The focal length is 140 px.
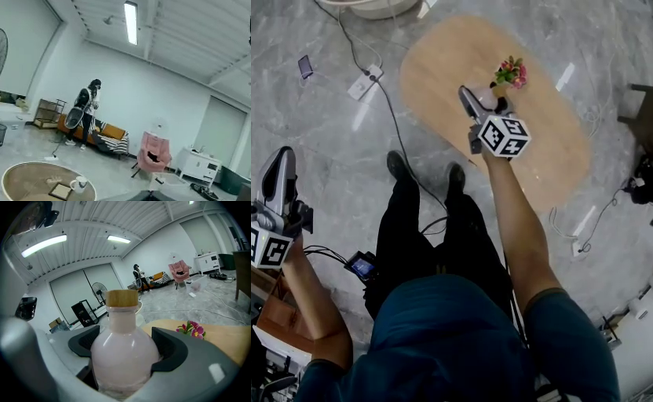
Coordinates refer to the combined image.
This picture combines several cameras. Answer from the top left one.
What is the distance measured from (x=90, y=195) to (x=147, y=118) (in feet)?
10.791

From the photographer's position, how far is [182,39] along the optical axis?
9.247 ft

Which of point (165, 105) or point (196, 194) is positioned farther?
point (165, 105)

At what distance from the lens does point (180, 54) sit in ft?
11.198

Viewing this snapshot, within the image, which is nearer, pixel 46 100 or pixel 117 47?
pixel 46 100

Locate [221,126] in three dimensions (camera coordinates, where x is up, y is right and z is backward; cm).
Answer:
(-78.0, 302.2, -384.7)

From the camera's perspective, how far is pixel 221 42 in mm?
2265

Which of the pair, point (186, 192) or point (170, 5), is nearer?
point (170, 5)

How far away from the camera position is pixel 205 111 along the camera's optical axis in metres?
3.893

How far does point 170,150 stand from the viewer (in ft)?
12.486

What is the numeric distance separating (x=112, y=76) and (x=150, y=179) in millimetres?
2995

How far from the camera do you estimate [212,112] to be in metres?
3.929

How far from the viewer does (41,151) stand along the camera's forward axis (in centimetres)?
220.8

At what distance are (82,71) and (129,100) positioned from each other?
1.693 m

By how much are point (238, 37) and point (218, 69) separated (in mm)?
1302

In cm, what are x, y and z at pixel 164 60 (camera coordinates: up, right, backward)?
(117.7, 107.3, -402.4)

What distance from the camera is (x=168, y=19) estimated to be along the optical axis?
97.35 inches
